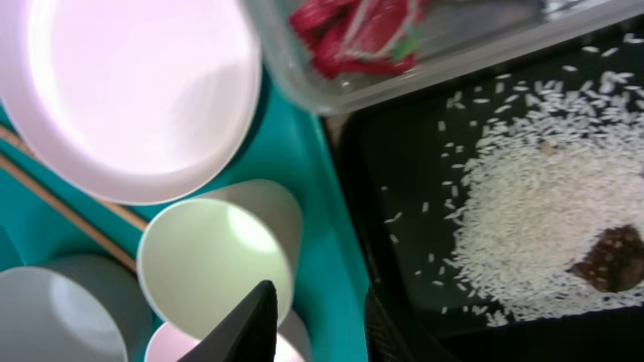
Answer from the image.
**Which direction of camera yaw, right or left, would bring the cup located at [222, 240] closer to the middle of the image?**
left

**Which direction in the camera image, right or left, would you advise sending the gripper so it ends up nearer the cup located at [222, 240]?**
left

